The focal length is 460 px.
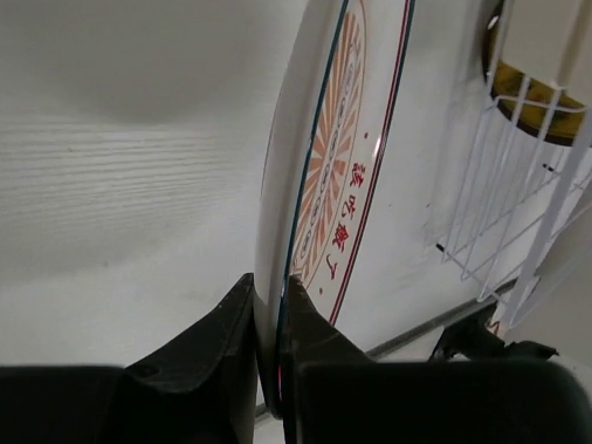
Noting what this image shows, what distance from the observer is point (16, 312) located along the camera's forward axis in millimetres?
229

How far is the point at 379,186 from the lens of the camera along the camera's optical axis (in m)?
0.39

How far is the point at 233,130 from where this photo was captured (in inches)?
10.03

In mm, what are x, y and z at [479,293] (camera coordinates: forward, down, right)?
(755, 118, 301)

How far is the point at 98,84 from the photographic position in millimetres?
196

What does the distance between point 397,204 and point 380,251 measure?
53 millimetres

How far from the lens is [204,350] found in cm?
8.4

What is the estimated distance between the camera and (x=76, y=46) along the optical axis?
18.3 centimetres

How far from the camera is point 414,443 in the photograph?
30 mm

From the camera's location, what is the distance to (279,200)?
0.11 meters

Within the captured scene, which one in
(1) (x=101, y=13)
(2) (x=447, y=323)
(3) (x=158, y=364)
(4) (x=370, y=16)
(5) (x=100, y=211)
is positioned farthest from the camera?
(2) (x=447, y=323)

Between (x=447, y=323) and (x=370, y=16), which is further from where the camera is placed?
(x=447, y=323)

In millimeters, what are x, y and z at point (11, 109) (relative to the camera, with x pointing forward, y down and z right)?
(181, -45, -115)

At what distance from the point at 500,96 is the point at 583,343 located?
0.78m

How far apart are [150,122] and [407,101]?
21.5 centimetres

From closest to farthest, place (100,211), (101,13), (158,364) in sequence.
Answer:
1. (158,364)
2. (101,13)
3. (100,211)

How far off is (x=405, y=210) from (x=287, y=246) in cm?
35.4

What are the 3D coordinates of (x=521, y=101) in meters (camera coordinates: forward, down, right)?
(0.366, -0.095, 0.178)

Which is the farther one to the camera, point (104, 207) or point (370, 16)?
point (104, 207)

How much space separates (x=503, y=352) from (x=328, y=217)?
675mm

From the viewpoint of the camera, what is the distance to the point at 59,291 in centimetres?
23.9

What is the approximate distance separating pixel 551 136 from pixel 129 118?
1.087 feet

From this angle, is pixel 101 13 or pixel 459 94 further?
pixel 459 94
